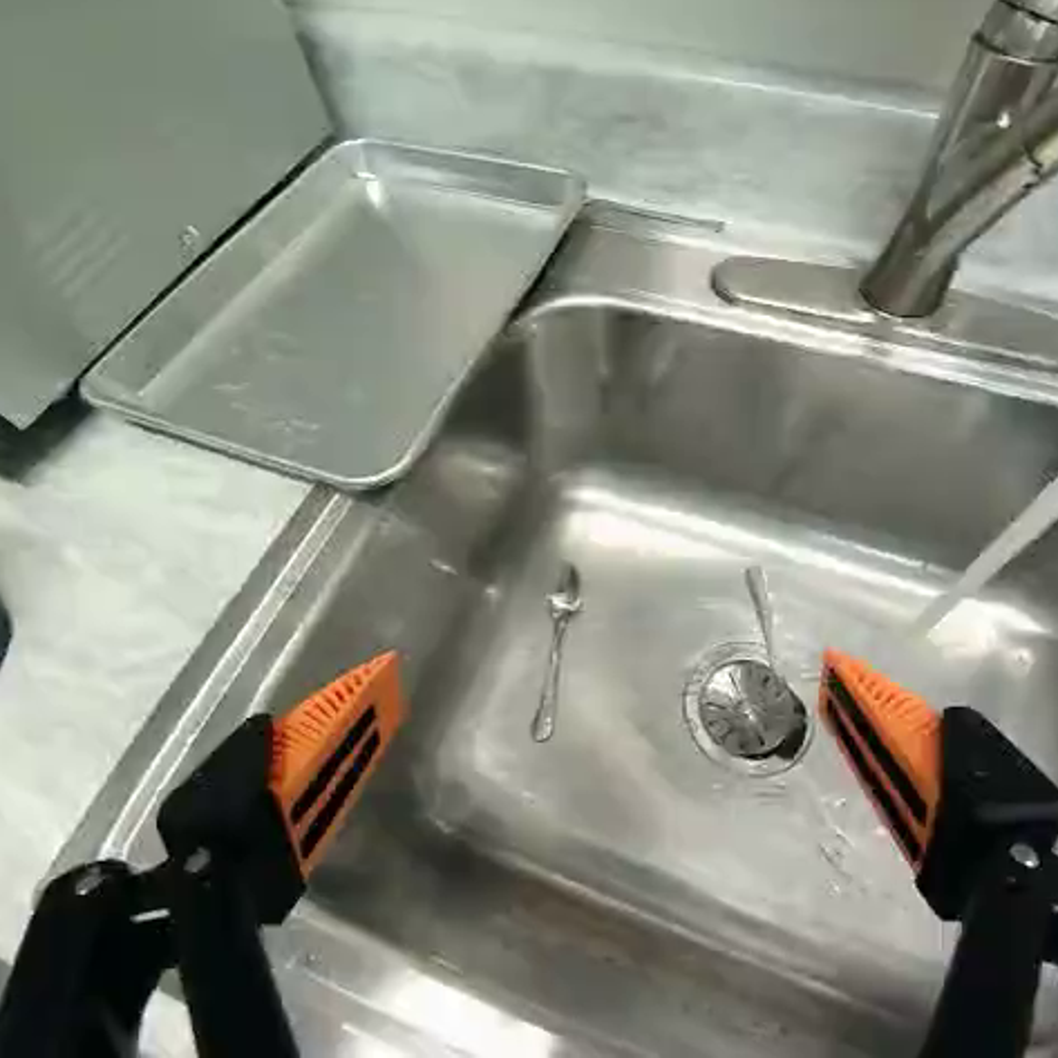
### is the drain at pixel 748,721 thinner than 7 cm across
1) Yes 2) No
2

